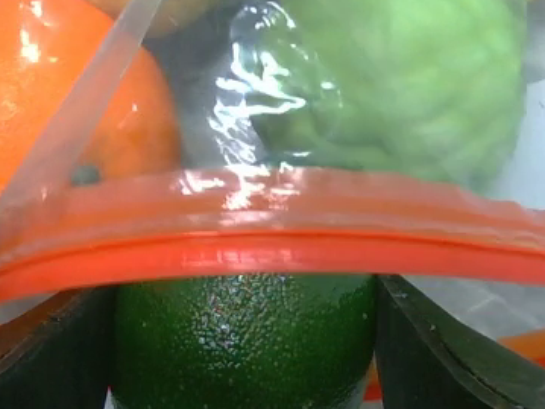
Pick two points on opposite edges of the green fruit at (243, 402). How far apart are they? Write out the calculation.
Actual size ≈ 5.4 cm
Opposite edges: (114, 402), (360, 402)
Size in the image = 360 - 114 = 246 px
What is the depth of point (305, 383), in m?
0.118
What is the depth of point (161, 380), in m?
0.118
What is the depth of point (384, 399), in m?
0.131
